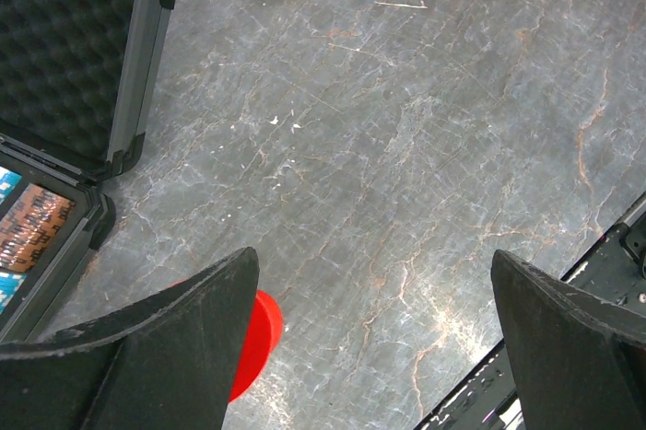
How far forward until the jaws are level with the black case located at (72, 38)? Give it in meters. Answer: 0.237 meters
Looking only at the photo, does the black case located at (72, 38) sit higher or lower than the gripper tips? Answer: higher
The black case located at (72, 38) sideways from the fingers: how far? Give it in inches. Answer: left by 9.9 inches
